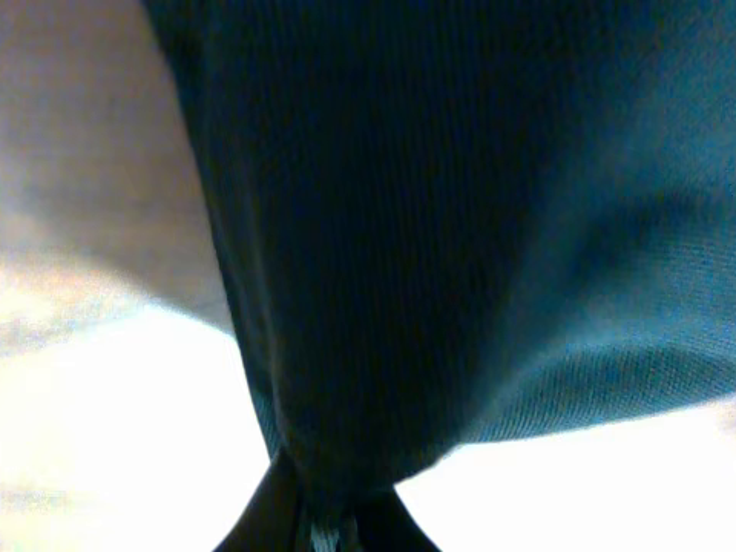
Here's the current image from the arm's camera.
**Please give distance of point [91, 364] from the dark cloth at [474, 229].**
7.5 cm

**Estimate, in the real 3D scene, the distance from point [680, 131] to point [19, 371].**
12.6 cm

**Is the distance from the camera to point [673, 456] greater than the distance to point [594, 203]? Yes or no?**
Yes

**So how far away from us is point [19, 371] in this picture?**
8.9 cm

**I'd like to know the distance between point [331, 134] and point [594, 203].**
4.9 cm

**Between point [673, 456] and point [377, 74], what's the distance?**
13.3 cm

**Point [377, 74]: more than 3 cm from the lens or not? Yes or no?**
Yes

